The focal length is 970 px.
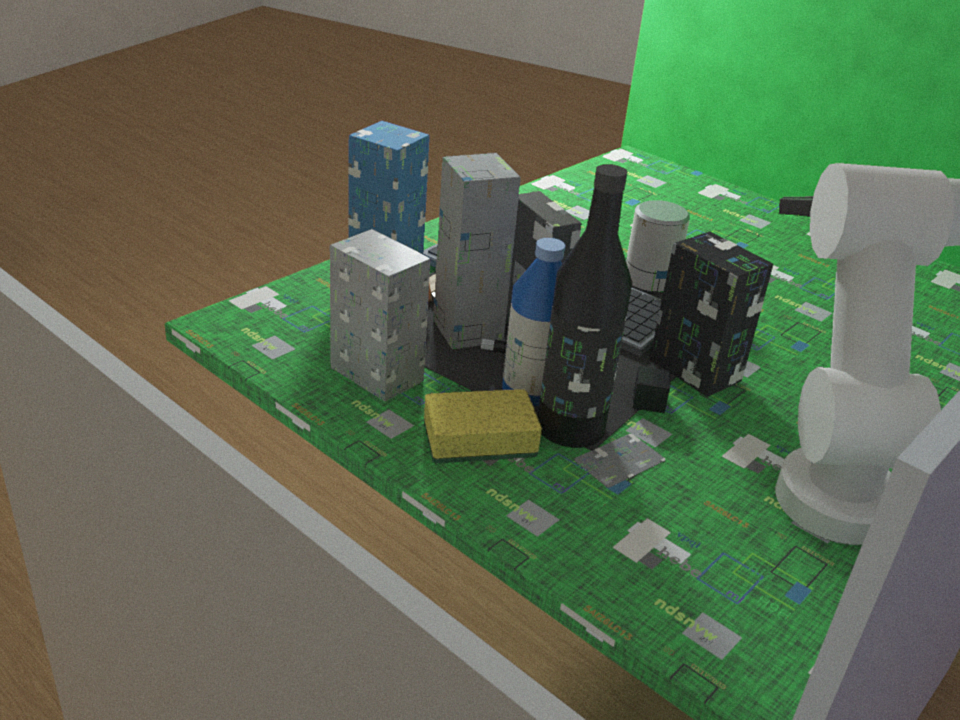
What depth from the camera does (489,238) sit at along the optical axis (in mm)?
1119

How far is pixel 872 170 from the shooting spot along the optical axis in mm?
914

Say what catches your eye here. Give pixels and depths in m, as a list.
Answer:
- box (378, 313): 1.036 m
- can (654, 243): 1.301 m

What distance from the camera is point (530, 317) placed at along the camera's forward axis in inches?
41.03

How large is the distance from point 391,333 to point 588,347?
216mm

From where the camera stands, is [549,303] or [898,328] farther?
[549,303]

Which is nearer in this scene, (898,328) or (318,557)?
(318,557)

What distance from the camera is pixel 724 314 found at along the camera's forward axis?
1.084 m

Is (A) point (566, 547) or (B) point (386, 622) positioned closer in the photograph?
(B) point (386, 622)

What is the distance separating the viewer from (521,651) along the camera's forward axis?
1753 millimetres

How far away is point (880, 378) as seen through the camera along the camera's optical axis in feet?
2.967

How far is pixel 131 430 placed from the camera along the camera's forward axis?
0.814m

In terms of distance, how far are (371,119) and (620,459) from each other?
3.179 m

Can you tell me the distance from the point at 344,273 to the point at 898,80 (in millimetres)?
929

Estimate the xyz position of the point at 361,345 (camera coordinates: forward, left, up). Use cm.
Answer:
(107.9, 13.1, 1.6)

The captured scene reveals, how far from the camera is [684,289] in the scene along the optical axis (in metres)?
1.121

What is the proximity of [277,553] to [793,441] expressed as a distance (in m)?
0.625

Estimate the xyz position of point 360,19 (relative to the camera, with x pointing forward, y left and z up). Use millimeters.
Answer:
(5087, 624, 1777)
